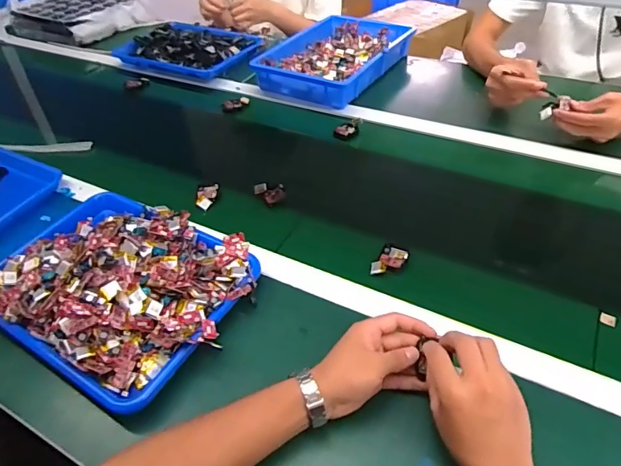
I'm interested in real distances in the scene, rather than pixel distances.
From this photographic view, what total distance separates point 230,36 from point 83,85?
2.816 ft

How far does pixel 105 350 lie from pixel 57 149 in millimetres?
527

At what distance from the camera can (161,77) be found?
1.057m

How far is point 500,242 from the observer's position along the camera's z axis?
1.083m

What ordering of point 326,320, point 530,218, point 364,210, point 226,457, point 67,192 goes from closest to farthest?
point 226,457 < point 326,320 < point 67,192 < point 364,210 < point 530,218

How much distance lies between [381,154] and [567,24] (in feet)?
1.687

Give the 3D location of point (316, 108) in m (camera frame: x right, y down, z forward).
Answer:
(0.011, -0.258, 0.942)

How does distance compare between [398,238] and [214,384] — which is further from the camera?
[398,238]

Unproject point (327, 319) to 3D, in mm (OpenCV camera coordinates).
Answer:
(20, 107, 561)

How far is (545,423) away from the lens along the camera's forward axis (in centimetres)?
46.8

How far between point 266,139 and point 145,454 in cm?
90.5

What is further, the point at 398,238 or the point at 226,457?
the point at 398,238

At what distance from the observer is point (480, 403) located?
0.386 m

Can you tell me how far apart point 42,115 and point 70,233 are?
1155mm

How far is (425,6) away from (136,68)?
6.258 feet

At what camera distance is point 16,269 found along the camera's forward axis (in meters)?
0.583

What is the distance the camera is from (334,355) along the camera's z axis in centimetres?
45.7

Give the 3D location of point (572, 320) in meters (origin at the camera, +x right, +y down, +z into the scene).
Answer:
(0.319, 0.107, 0.564)

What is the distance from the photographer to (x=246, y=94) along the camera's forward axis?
1.007 metres

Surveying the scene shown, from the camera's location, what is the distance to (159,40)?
1.122m

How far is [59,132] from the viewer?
5.412 ft

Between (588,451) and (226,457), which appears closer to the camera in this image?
(226,457)

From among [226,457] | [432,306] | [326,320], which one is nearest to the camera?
[226,457]
